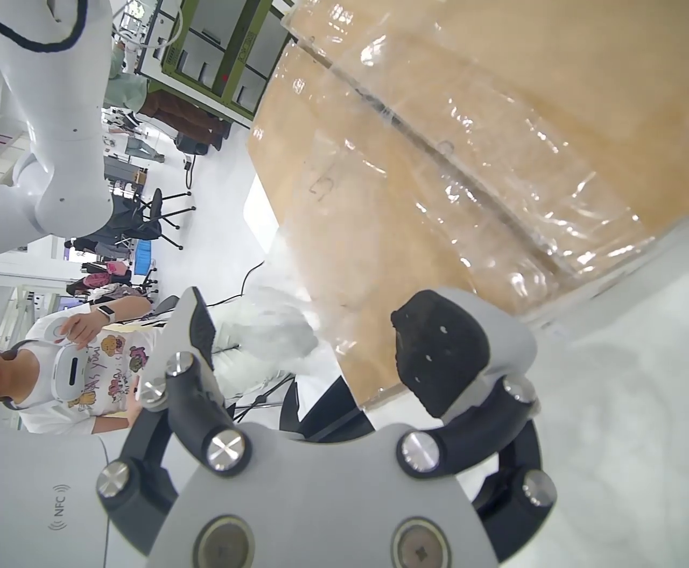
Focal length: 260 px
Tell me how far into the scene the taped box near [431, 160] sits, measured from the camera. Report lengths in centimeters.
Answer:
Depth: 11.9 cm.
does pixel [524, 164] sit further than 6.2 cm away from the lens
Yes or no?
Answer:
yes
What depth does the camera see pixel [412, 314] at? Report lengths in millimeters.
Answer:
Approximately 96 mm.
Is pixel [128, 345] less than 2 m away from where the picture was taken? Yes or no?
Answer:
yes
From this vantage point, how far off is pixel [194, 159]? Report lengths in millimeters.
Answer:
Depth: 3115 mm.
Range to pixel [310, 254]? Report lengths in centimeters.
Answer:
Around 18.7 cm.
